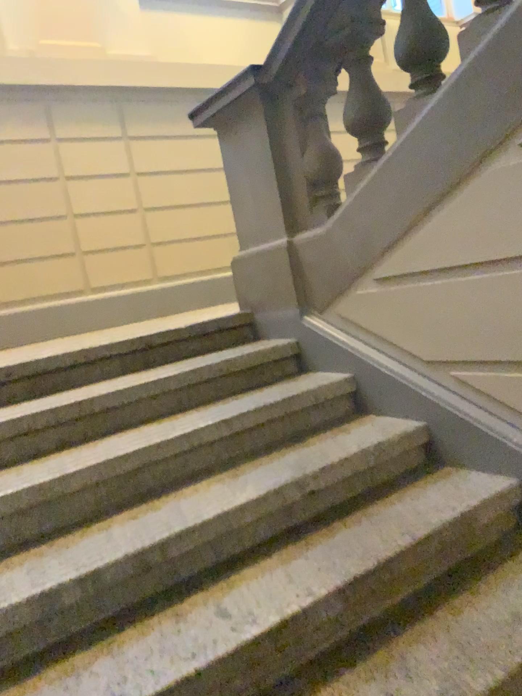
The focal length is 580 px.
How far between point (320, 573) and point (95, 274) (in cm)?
391

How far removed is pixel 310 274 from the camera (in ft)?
8.07

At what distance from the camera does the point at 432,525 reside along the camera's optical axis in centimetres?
157

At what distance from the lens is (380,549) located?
1489mm

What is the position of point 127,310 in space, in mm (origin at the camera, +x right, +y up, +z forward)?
(-1093, 252, 4828)

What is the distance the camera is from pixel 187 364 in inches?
94.0

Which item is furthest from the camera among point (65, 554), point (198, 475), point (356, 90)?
point (356, 90)

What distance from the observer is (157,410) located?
86.4 inches

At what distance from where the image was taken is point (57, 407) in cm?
202

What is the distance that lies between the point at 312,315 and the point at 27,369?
118 centimetres

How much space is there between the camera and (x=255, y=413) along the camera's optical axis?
204 cm

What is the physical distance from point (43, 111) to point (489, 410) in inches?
165

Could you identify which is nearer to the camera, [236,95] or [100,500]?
[100,500]

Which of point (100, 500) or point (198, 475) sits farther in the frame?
point (198, 475)

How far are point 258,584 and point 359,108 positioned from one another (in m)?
1.67

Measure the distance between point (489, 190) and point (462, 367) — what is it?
0.57 metres

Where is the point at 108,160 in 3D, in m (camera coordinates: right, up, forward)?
(-1.26, 1.50, 4.86)

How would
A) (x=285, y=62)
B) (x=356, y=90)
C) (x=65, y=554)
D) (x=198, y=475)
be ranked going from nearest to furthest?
(x=65, y=554), (x=198, y=475), (x=356, y=90), (x=285, y=62)

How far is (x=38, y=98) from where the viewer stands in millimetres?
4570

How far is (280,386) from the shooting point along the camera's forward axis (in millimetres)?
2295

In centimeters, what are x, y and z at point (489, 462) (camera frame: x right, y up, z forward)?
(72, -38, 183)

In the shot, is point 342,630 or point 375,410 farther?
point 375,410

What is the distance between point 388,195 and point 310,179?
506mm
